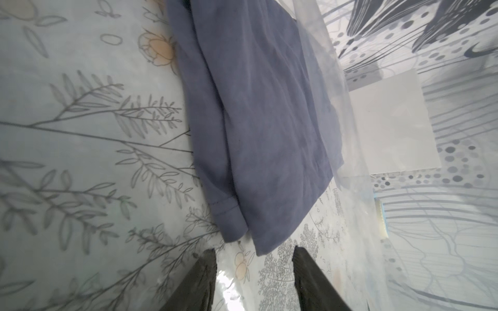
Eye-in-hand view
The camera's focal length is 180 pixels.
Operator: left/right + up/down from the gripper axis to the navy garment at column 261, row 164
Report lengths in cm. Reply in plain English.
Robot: Shift 0.7 centimetres right and 2.7 centimetres up.
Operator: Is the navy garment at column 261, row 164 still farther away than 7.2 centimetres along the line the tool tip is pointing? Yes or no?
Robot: No
